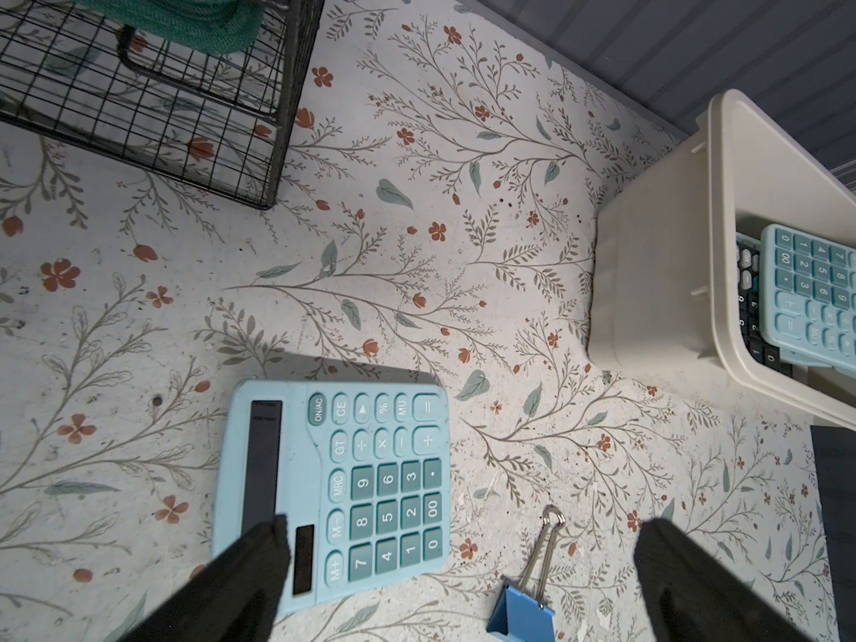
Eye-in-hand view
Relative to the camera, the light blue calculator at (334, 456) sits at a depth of 9 inches.
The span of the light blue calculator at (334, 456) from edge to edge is 6 inches.
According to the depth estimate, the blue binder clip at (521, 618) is 11 inches from the camera.
